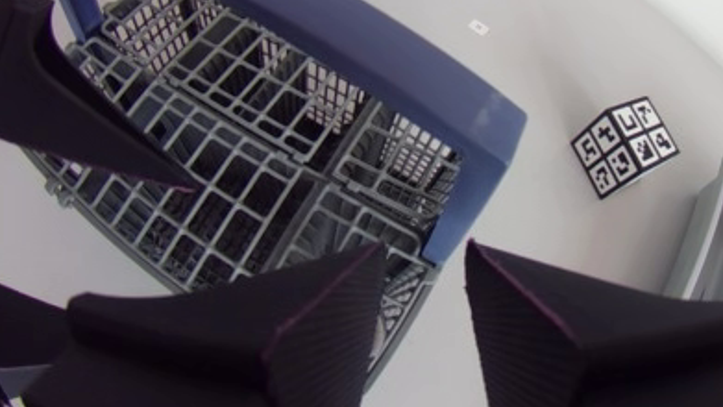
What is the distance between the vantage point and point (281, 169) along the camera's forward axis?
176mm

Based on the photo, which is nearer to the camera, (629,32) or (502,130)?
(502,130)

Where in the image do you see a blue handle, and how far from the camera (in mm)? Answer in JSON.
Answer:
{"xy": [318, 24], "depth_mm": 87}

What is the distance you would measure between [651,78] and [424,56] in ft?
1.486

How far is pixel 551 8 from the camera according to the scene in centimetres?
40.3

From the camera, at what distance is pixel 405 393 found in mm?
260

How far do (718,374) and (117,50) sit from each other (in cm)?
24.9

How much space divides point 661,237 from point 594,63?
0.654 feet

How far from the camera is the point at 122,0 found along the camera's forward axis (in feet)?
0.635

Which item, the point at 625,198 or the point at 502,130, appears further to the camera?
the point at 625,198

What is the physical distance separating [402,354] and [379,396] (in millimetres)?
33

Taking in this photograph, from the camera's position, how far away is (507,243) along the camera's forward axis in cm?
30.2

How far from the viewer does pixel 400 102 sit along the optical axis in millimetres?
88

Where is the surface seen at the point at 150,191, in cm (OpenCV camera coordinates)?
(-9.1, -0.2, 16.5)

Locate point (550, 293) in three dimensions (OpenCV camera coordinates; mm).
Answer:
(30, 15, 62)

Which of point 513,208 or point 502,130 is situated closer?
point 502,130

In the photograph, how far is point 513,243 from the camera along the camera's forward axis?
0.994 feet

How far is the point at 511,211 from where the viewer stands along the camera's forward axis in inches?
12.26
